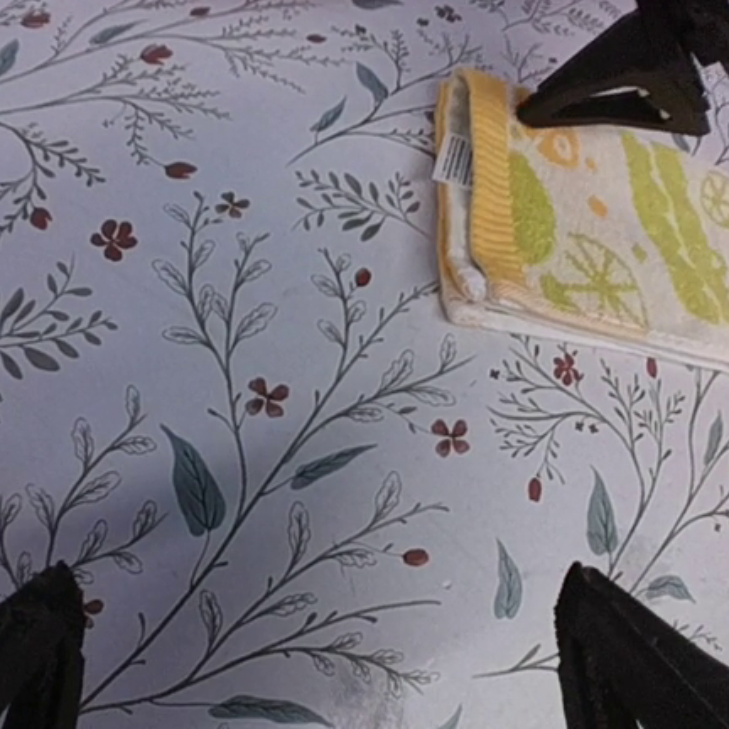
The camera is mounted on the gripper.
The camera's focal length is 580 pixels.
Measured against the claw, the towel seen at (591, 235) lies right.
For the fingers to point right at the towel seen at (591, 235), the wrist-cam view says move up.
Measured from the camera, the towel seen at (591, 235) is 22.0 cm away.
